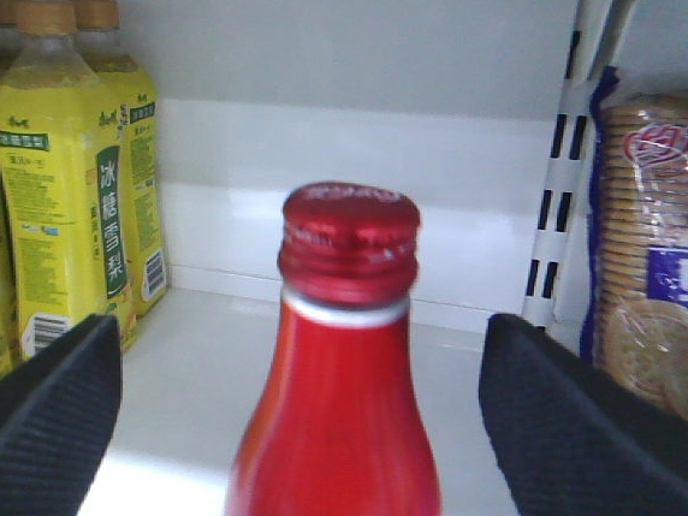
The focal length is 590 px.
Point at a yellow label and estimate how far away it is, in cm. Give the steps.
Pixel: (132, 88)
Edge pixels: (125, 72), (160, 297)
Apparent size = √((160 − 125)² + (297 − 72)²) = 228 px
Real size ≈ 16.9 cm
Depth = focal length × real size / apparent size = 590 × 16.9 / 228 = 43.7 cm
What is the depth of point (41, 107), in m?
0.321
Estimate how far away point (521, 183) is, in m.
0.389
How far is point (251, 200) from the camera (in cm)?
43.5
